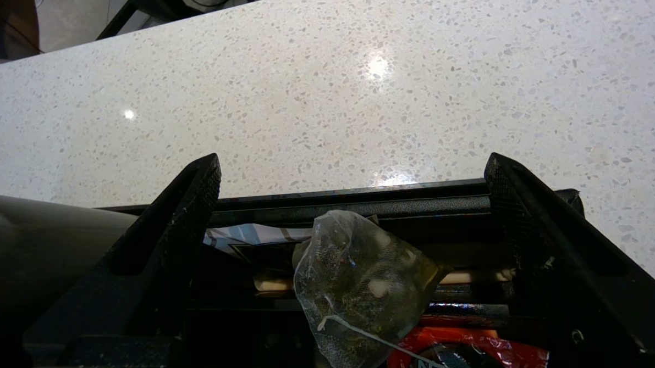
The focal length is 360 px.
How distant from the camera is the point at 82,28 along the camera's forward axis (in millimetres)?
1520

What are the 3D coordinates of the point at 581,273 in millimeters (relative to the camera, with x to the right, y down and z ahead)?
(52, 18, 73)

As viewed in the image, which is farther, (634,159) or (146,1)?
(146,1)

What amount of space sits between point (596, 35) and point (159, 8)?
150.7 centimetres

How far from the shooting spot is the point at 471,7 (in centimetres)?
25.9

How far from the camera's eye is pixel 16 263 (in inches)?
4.83

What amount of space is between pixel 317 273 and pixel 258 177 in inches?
6.15

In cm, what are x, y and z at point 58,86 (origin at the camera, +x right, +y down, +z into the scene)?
(-25.2, -9.1, 33.0)

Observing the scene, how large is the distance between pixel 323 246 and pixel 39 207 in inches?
4.87

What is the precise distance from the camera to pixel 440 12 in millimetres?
263

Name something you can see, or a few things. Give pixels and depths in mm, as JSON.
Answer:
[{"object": "tea bag", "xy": [355, 278], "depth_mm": 117}, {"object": "red packet", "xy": [466, 355], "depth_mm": 149}]

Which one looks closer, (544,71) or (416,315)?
(416,315)

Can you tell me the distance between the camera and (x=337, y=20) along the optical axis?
0.926ft

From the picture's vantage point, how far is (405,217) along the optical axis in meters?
0.13

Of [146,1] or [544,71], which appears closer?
[544,71]

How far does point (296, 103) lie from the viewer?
0.890ft

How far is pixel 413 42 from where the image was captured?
0.861 ft

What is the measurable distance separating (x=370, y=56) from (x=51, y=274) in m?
0.23
